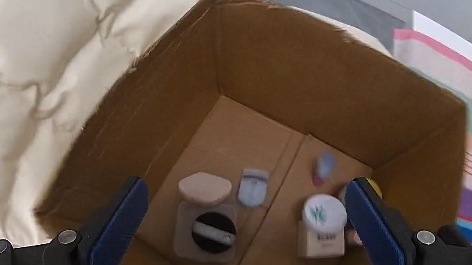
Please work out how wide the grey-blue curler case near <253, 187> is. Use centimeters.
3.9
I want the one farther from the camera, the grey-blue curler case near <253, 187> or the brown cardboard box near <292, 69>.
grey-blue curler case
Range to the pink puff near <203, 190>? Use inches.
13.1
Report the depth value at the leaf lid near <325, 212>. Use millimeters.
303
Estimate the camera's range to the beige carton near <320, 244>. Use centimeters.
29.7
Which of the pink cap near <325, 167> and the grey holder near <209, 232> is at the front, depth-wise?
grey holder
